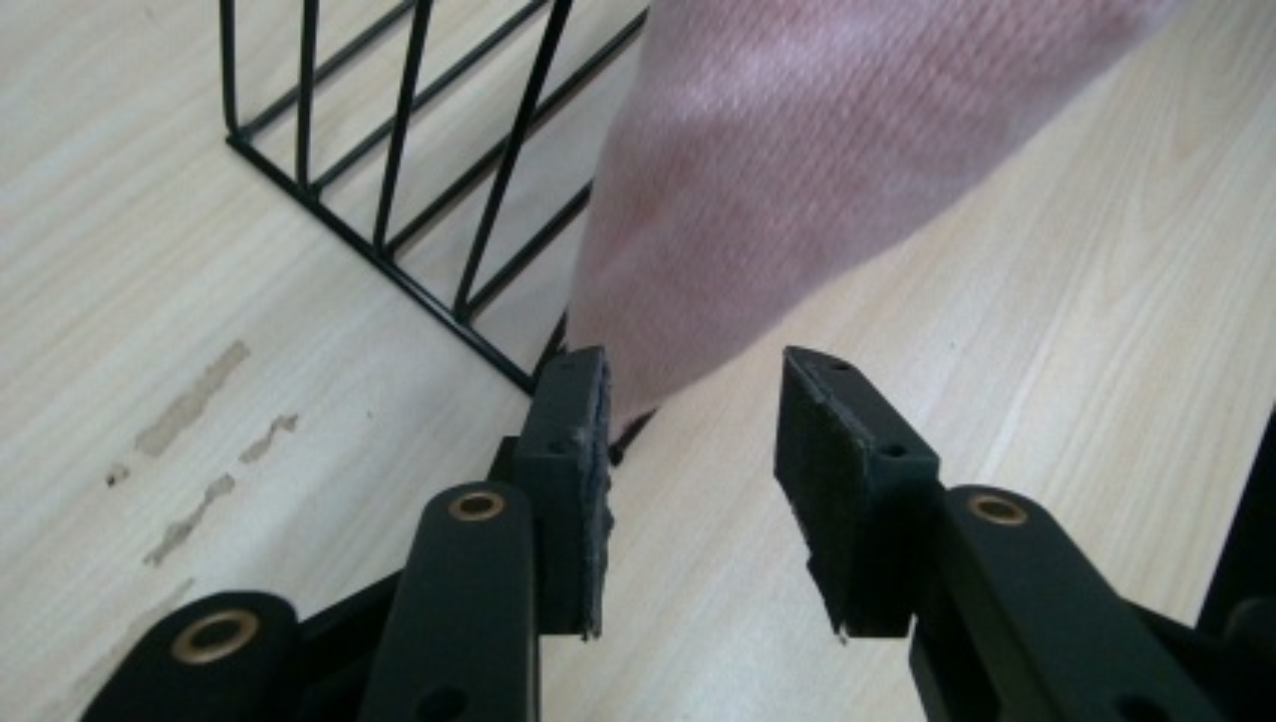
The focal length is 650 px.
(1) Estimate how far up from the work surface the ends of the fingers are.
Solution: 0.091 m
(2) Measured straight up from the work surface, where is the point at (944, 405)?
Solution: 0.000 m
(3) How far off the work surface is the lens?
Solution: 0.198 m
